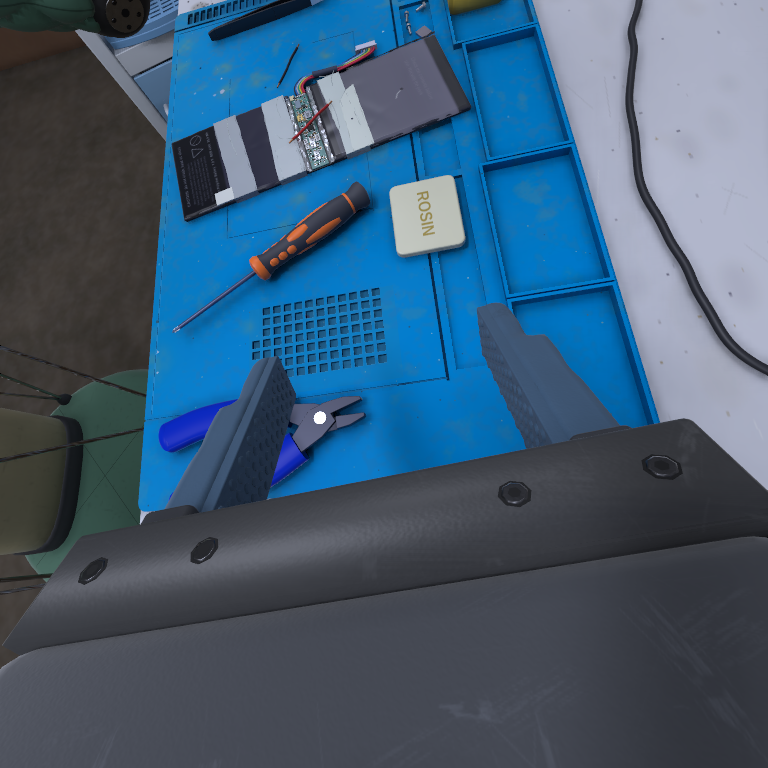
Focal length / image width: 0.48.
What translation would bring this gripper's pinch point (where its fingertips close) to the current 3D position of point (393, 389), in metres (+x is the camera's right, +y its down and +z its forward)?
(0.007, 0.015, 0.078)

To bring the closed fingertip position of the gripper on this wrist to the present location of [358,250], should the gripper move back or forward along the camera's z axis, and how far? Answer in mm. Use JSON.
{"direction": "forward", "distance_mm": 108}

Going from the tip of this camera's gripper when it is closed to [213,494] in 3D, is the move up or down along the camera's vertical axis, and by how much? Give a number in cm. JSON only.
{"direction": "down", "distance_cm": 3.9}

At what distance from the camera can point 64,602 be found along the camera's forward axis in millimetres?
63

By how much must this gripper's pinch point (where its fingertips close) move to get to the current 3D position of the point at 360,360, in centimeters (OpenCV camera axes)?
(-1.3, -0.3, 8.9)

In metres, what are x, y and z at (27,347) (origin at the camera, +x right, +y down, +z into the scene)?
(-1.158, -0.119, 1.267)

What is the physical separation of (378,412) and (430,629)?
0.184 metres

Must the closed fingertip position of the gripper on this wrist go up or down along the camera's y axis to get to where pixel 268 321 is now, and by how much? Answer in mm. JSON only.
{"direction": "up", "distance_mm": 30}

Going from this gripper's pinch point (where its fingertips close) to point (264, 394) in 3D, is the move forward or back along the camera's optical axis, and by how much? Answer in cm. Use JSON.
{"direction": "back", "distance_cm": 2.1}

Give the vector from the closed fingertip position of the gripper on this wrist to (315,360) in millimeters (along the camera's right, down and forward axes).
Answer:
(-42, -3, 94)

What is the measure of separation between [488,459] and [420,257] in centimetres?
20.8

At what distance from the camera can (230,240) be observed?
28.1 cm

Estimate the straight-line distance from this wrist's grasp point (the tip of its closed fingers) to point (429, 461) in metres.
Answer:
0.088

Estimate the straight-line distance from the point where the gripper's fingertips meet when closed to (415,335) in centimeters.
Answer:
8.9

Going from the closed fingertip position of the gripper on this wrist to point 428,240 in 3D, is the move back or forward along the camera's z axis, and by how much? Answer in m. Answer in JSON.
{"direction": "forward", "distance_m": 0.095}

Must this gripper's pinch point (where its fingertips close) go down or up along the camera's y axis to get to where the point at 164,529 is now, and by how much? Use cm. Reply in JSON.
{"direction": "down", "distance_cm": 3.8}

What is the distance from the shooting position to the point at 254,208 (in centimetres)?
28.5

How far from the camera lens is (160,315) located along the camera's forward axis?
0.898 ft

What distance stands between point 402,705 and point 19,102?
2.503m

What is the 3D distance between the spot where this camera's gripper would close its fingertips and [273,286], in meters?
0.144
